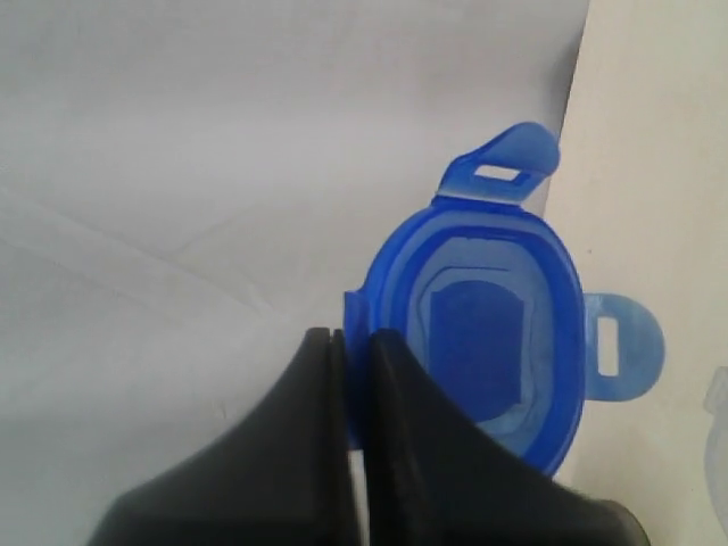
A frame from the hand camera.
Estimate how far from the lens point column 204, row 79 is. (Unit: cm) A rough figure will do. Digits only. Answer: 36
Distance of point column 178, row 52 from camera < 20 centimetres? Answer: No
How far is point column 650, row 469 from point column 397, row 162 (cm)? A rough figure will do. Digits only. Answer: 28
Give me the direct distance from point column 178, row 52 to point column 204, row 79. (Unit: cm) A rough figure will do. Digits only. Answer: 2
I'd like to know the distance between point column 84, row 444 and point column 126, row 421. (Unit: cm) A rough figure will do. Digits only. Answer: 3
